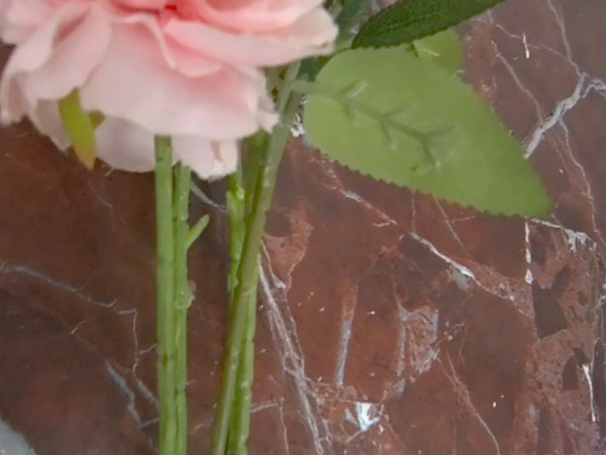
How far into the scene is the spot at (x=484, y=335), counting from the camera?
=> 25.5 centimetres.
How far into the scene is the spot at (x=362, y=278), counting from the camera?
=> 20.8 centimetres.
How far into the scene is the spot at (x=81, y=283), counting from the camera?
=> 13.2 centimetres.
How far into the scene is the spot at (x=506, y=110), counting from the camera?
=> 28.2 centimetres.
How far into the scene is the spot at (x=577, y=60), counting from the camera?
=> 33.0 centimetres.
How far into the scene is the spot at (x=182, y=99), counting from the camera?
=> 7.4 centimetres.
